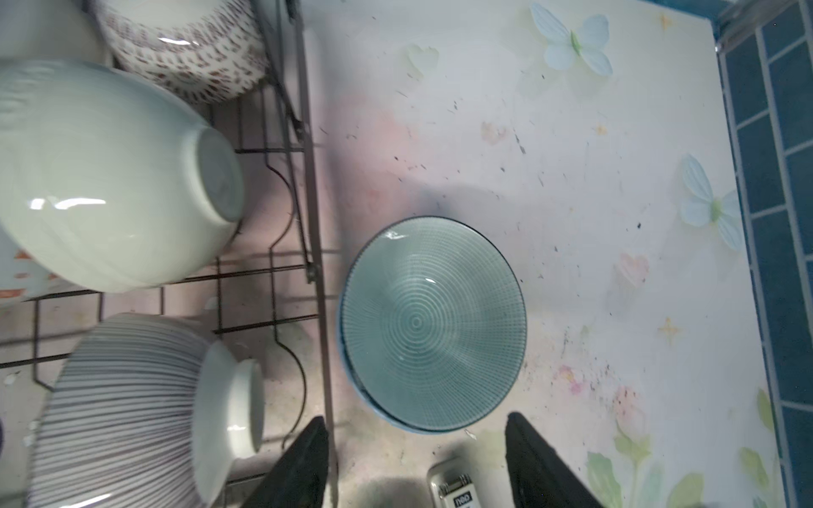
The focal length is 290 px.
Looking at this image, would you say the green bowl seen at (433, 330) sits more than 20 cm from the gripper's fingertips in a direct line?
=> No.
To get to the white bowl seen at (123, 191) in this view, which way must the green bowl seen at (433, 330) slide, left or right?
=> left
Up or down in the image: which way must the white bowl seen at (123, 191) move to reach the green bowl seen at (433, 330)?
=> down
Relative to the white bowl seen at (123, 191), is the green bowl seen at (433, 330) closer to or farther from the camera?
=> farther
